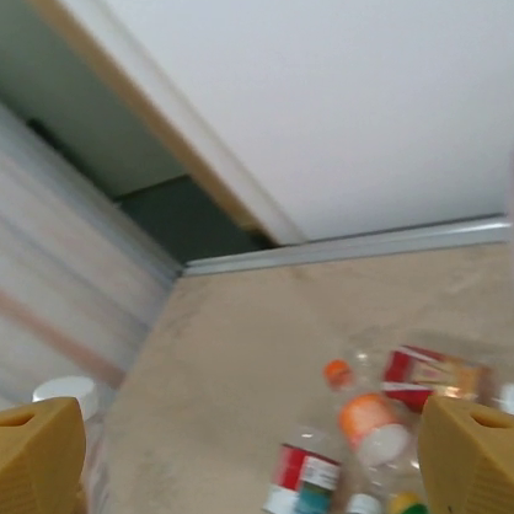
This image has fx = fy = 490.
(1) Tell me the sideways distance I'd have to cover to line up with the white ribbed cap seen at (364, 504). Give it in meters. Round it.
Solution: right by 0.11
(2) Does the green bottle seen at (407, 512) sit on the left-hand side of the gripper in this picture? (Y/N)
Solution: N
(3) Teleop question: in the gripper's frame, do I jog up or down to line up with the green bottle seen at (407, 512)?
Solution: down
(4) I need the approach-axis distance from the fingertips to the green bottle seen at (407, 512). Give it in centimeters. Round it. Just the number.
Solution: 20
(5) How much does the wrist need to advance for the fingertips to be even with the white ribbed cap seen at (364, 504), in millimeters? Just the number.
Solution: 226
